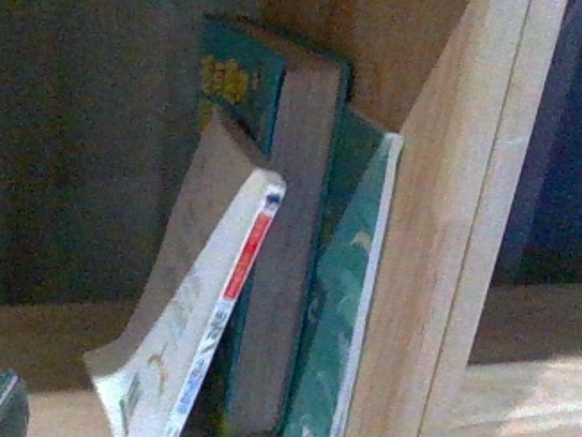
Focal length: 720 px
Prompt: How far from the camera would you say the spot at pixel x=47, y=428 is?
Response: roughly 451 mm

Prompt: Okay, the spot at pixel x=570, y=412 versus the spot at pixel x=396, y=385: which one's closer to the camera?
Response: the spot at pixel x=396, y=385

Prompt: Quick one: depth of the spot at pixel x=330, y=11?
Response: roughly 422 mm

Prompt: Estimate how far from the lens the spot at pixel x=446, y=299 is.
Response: roughly 332 mm

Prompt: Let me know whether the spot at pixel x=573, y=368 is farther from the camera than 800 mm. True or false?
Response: false

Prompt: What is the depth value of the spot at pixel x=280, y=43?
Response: roughly 423 mm

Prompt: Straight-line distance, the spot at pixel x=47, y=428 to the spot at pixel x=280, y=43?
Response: roughly 285 mm

